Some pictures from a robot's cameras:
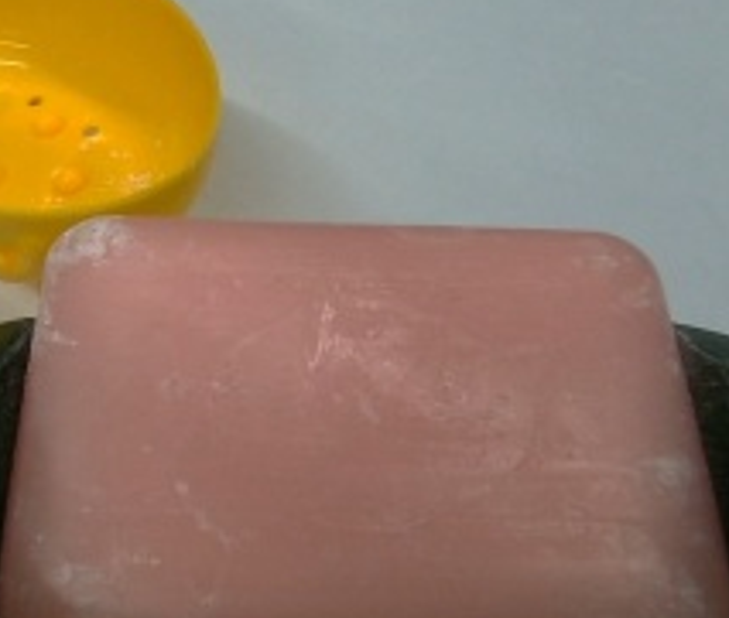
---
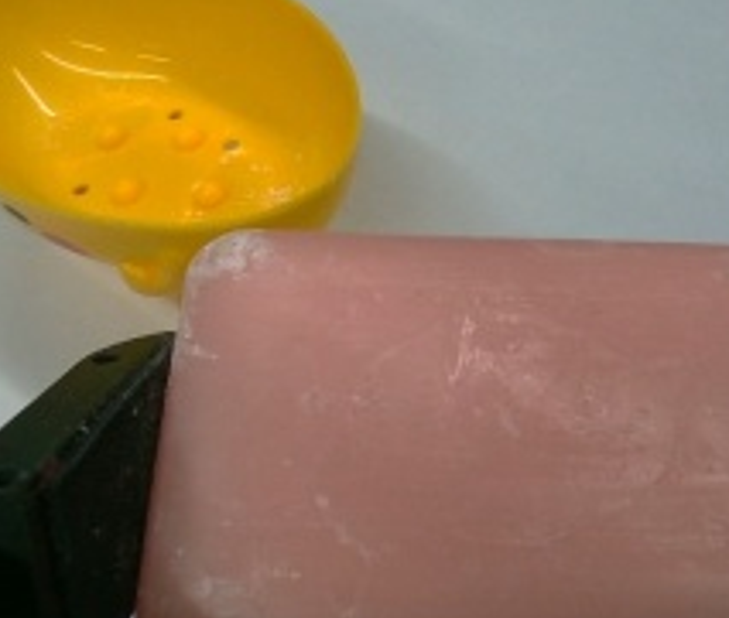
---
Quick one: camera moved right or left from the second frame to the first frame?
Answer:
right
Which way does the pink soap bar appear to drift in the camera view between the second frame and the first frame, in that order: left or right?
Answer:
left
